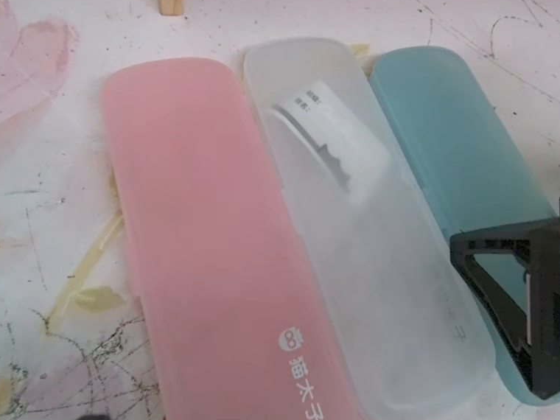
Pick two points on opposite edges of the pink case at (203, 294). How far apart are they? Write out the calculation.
True size ≈ 7.6 cm
Opposite edges: (143, 310), (310, 268)
Size in the image = sqrt((310 - 143)^2 + (310 - 268)^2) = 172 px
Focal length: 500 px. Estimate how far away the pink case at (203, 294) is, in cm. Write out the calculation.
Depth = focal length * true size / size in the image = 500 * 7.6 / 172 = 22.1 cm
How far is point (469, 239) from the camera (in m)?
0.233
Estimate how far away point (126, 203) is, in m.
0.235
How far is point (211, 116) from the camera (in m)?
0.271
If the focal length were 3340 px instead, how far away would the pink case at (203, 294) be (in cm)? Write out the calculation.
Depth = focal length * true size / size in the image = 3340 * 7.6 / 172 = 147.6 cm
